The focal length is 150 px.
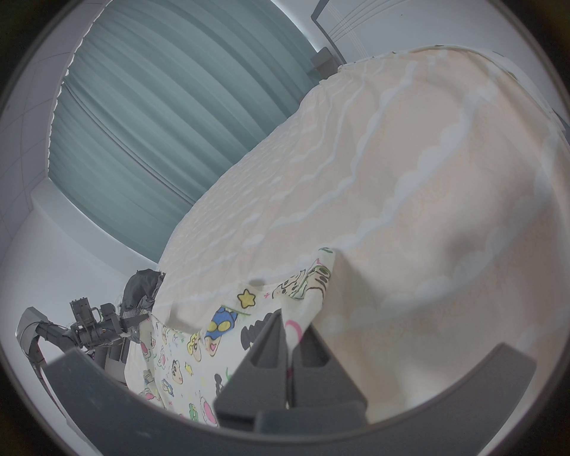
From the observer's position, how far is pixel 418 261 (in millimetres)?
88

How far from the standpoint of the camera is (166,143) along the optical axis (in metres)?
1.046

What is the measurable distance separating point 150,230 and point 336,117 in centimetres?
234.0

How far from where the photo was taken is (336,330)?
11.1 centimetres

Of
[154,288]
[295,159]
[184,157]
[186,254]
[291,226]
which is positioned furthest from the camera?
[184,157]

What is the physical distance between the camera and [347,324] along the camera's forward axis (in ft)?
0.355

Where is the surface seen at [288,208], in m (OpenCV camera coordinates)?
(0.006, -0.032, 0.254)

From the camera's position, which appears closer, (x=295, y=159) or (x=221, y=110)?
(x=295, y=159)

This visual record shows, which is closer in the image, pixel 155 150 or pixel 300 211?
pixel 300 211

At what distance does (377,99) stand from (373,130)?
0.135 ft

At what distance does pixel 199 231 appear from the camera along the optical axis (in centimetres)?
60.5

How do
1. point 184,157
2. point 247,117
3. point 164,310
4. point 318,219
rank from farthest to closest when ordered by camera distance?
1. point 184,157
2. point 247,117
3. point 164,310
4. point 318,219

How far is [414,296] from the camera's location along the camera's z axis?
0.266 ft

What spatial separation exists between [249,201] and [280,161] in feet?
0.472

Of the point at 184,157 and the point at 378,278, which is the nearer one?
the point at 378,278

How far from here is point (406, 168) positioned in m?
0.102

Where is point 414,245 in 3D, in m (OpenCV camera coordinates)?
(0.097, 0.013, 0.093)

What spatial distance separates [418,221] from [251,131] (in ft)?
4.457

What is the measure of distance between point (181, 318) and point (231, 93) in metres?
1.392

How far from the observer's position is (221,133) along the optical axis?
1.100 meters

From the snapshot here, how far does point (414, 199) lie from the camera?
0.319 ft

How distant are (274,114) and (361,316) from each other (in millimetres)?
1377

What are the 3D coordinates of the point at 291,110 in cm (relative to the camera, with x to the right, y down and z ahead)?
(6.2, -97.3, 108.1)
